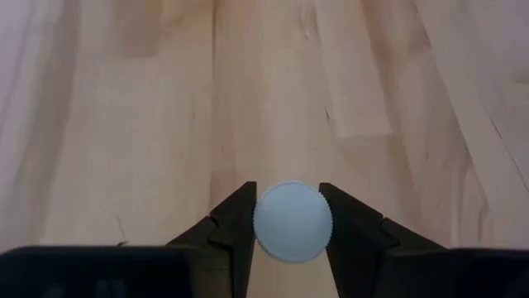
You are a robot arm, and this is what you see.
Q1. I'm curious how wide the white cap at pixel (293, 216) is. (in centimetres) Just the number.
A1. 2.4

